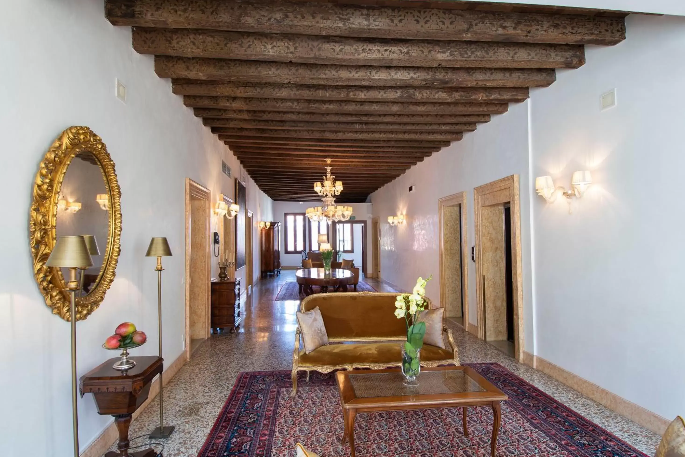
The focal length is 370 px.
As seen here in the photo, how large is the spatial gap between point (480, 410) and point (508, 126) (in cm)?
350

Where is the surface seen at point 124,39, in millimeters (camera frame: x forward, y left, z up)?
(3136, 1846, 1599)

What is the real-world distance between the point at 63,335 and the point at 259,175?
8.44 m

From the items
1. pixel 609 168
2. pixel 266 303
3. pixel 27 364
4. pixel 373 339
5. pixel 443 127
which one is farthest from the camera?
pixel 266 303

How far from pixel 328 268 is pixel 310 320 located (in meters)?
5.47

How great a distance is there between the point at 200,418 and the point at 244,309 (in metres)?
4.81

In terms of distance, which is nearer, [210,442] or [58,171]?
[58,171]

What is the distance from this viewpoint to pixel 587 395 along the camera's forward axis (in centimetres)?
355

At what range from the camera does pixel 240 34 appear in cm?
333

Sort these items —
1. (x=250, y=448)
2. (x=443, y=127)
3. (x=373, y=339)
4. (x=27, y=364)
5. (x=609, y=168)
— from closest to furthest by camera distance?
(x=27, y=364), (x=250, y=448), (x=609, y=168), (x=373, y=339), (x=443, y=127)

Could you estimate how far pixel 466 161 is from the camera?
19.8 ft

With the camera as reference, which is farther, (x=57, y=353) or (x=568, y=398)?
(x=568, y=398)

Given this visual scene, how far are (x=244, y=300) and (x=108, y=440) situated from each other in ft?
19.4

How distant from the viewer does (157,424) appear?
309 centimetres

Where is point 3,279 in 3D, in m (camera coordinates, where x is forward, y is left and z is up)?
(1.78, 1.63, -0.25)

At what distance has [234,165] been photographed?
7.93 meters

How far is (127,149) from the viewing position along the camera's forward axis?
313 cm

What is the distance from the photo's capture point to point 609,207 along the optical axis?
3292 mm

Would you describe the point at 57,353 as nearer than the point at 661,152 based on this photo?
Yes

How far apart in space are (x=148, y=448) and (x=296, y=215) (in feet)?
48.2

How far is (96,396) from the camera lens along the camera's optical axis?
226 centimetres

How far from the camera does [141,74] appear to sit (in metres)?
3.44

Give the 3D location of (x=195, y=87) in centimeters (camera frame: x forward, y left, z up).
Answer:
(423, 168, 161)
